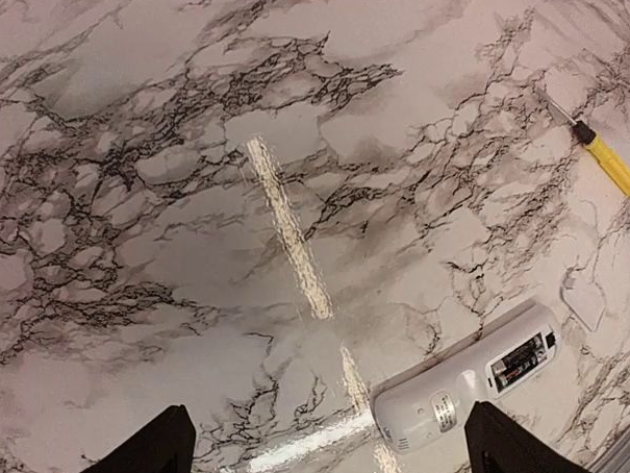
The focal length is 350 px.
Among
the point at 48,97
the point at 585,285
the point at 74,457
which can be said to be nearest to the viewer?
the point at 74,457

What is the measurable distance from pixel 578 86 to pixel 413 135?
204 mm

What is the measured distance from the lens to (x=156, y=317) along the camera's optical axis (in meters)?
0.185

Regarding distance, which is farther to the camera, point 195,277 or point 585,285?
point 585,285

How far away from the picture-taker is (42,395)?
167 mm

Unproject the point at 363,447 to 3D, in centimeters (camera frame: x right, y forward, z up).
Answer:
(3.0, 19.0, -13.1)

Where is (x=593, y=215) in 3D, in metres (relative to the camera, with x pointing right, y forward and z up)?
(0.235, 0.233, 0.020)

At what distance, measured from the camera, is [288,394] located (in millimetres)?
189

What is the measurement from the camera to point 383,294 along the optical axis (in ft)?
0.665

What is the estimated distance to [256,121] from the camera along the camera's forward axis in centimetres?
20.5

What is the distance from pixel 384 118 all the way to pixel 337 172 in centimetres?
5.0

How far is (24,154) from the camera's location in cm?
18.3

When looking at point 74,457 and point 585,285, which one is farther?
point 585,285

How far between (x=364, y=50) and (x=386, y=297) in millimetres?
166

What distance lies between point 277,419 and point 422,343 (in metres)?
0.099

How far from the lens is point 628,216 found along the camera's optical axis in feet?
0.792

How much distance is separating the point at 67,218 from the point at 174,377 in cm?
11.9

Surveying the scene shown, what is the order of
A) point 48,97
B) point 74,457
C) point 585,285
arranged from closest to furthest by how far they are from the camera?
1. point 74,457
2. point 48,97
3. point 585,285

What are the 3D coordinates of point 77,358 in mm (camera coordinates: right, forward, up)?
(-148, 175, -74)

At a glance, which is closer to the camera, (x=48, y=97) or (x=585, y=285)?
(x=48, y=97)

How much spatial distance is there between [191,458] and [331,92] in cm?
20.9

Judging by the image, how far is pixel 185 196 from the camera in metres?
0.195

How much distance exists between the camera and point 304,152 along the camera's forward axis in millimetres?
206
